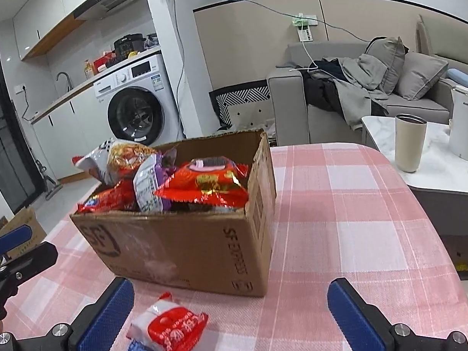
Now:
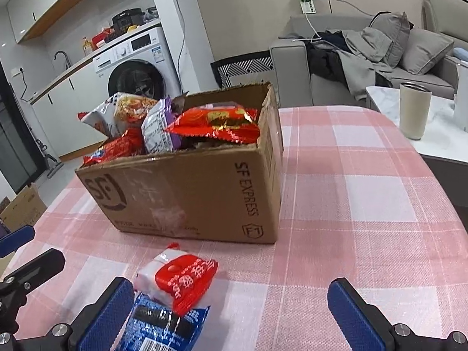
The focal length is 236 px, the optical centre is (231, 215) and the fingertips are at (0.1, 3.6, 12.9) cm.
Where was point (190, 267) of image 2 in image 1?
[181, 321]
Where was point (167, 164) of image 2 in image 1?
[157, 224]
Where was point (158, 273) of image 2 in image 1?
[151, 325]
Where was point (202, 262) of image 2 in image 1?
[193, 316]
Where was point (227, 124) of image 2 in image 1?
[216, 188]
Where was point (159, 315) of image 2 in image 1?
out of view
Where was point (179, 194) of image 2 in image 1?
[171, 250]
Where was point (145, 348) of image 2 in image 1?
out of view
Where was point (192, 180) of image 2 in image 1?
[183, 240]
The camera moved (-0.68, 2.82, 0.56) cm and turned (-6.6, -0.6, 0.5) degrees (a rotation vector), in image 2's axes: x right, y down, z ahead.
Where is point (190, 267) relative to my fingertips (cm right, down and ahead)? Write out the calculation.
Match in image 1: (181, 321)
Lens distortion: too large to triangulate
Estimated depth ≈ 20.3 cm
Right of the camera = (x - centre x) * depth / focal length = (190 - 231) * 20.3 / 236 = -3.5 cm
Down from the camera = (y - centre y) * depth / focal length = (267 - 215) * 20.3 / 236 = 4.5 cm
From the fingertips = (right, down, depth) - fingertips = (-3.5, 4.5, 20.3) - (0.1, 3.6, 12.9) = (-3.6, 0.9, 7.4) cm
Would closing now pinch that exact spot? no
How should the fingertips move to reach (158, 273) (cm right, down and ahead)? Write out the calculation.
Match in image 1: (151, 325)
Lens distortion: too large to triangulate
Estimated depth ≈ 19.9 cm
Right of the camera ≈ -6.5 cm
Down from the camera ≈ 5.2 cm
From the fingertips = (right, down, depth) - fingertips = (-6.5, 5.2, 19.9) - (0.1, 3.6, 12.9) = (-6.6, 1.6, 7.0) cm
Would closing now pinch that exact spot? no
